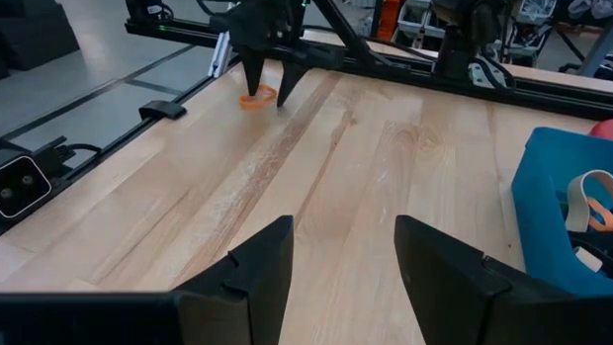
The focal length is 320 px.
Estimate the depth separation of the spot at (305, 189) relative to the spot at (211, 272). (in mm) Roughly is fine. Return JSON. Answer: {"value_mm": 268}
Estimate the depth separation of the spot at (172, 90) relative to the spot at (252, 306). (in mm) Roughly is fine. Return JSON. Answer: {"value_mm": 2169}
Estimate the depth separation of the spot at (578, 115) relative to the spot at (108, 237). (in mm) Roughly is fine. Return JSON. Answer: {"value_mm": 190}
